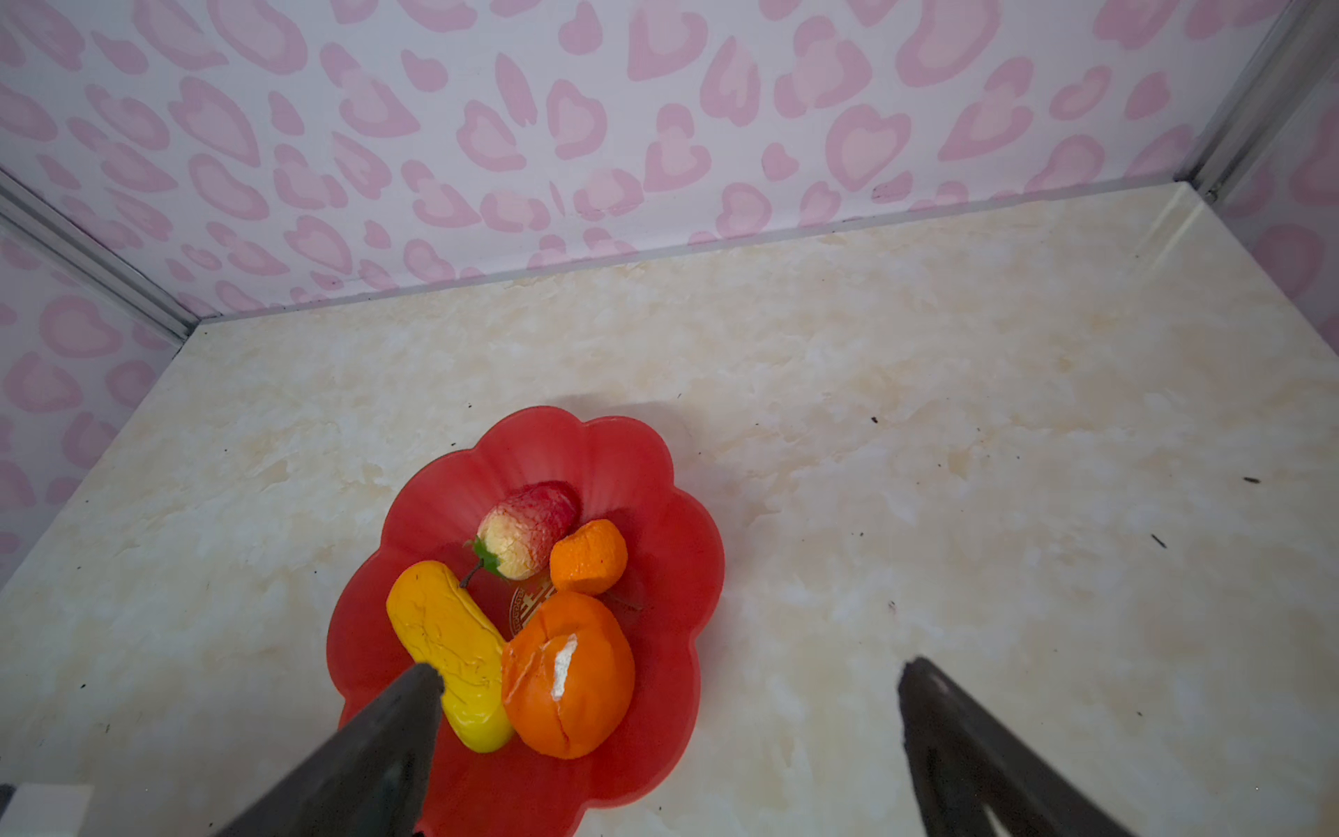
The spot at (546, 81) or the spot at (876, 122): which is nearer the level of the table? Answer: the spot at (876, 122)
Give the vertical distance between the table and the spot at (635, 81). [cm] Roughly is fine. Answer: 14 centimeters
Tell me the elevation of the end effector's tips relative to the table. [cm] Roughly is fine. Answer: 22 centimeters
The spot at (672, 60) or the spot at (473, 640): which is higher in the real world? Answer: the spot at (672, 60)
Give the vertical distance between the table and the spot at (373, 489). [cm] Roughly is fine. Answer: 0 centimeters
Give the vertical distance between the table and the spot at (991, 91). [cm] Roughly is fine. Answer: 8 centimeters
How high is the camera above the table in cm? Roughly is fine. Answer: 32 centimeters
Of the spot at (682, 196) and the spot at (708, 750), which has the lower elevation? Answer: the spot at (708, 750)
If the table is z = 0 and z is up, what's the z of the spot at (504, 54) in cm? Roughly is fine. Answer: 18 centimeters
